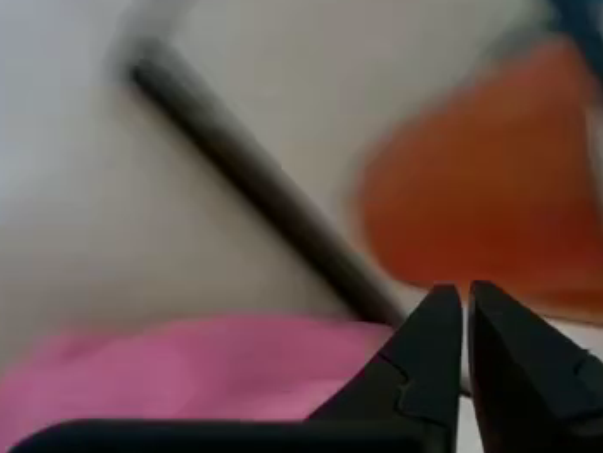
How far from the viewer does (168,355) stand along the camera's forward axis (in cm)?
19.1

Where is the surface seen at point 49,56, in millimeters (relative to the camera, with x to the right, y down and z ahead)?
(-91, -63, 220)

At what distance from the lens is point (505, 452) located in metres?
0.07

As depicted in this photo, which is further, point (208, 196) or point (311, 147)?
point (208, 196)

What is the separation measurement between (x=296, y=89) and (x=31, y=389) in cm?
13.3

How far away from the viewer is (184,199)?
239mm

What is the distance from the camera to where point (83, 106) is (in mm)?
224

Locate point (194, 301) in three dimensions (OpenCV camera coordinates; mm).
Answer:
(-42, 30, 239)

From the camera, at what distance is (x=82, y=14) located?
225 millimetres

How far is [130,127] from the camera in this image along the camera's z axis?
0.23 m

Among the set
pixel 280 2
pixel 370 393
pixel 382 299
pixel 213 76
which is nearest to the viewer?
pixel 370 393

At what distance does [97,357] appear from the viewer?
0.19m

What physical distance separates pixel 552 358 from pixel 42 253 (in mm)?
193

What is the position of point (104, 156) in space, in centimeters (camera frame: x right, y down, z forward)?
(-7.3, -2.7, 22.7)

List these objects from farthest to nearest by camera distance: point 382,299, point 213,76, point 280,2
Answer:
point 382,299
point 213,76
point 280,2

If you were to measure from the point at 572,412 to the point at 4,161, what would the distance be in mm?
209

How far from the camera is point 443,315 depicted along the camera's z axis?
8.6 centimetres

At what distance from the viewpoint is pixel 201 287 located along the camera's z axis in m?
0.24

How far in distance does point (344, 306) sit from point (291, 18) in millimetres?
132

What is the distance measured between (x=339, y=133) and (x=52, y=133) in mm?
105

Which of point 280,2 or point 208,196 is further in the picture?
point 208,196
